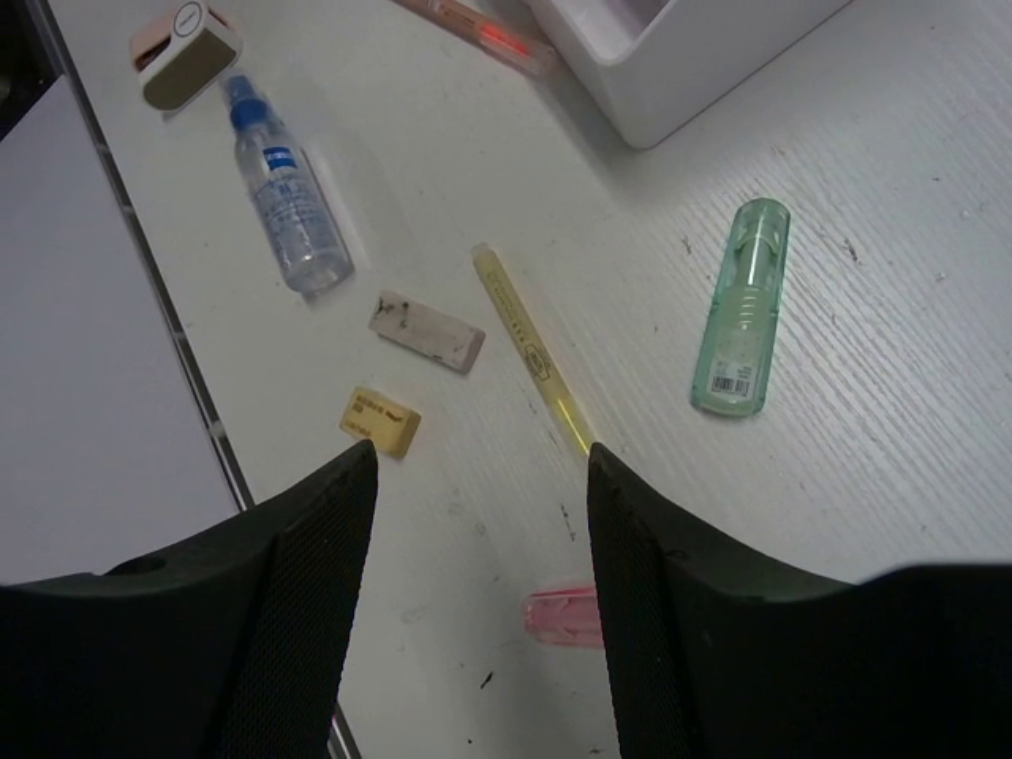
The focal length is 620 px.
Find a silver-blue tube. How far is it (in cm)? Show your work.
Location: (290, 198)
Endpoints: (250, 195), (311, 170)
Size in the image = √((311 - 250)² + (195 - 170)²) = 66 px
Real size ≈ 3.3 cm
Distance from the camera = focal length × real size / size in the image = 620 × 3.3 / 66 = 31.0 cm
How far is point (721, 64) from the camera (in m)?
0.23
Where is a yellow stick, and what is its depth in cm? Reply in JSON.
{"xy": [533, 345], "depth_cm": 26.7}
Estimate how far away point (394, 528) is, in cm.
29.2
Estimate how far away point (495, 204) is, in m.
0.29
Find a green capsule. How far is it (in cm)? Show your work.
Location: (739, 328)
Endpoints: (723, 416), (767, 198)
Size in the image = √((767 - 723)² + (416 - 198)²) = 222 px
Real size ≈ 8.7 cm
Distance from the camera = focal length × real size / size in the image = 620 × 8.7 / 222 = 24.3 cm
